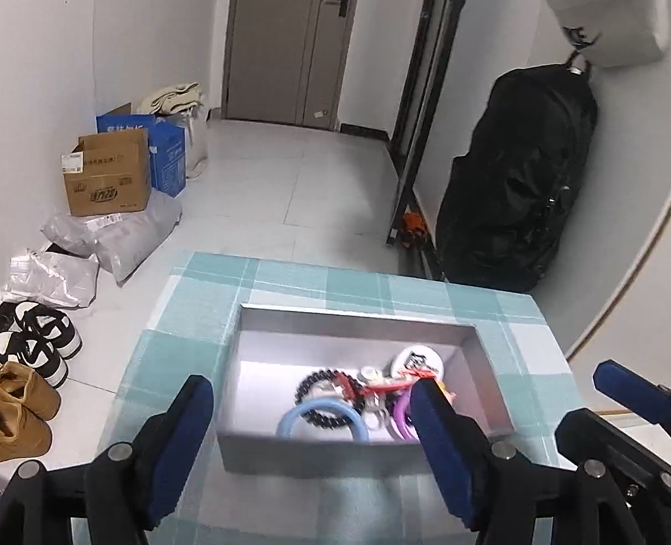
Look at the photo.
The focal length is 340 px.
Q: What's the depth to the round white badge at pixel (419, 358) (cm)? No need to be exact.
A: Estimated at 26 centimetres.
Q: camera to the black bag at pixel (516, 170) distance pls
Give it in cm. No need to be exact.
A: Depth: 46 centimetres.
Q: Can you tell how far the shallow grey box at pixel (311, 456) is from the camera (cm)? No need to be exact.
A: I'd estimate 17 centimetres.
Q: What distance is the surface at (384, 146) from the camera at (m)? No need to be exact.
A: Approximately 2.28 metres.
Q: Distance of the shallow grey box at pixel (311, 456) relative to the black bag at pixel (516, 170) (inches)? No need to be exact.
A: It comes to 19 inches.
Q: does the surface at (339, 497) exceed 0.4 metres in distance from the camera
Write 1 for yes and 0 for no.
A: 0
